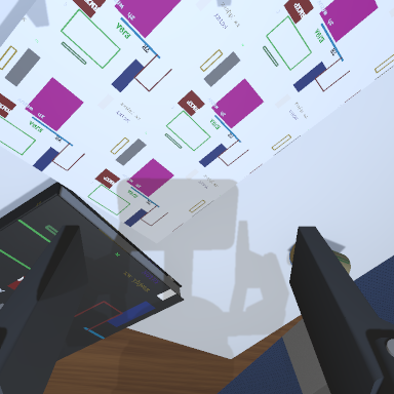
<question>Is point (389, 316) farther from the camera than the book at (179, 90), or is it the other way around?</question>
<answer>point (389, 316)</answer>
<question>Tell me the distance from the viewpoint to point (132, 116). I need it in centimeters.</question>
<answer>20.2</answer>
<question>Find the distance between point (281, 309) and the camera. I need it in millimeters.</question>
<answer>385</answer>
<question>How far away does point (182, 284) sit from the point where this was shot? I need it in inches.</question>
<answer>13.0</answer>
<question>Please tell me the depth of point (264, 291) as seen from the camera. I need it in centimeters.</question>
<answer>35.8</answer>
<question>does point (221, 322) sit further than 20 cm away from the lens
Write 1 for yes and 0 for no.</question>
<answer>1</answer>
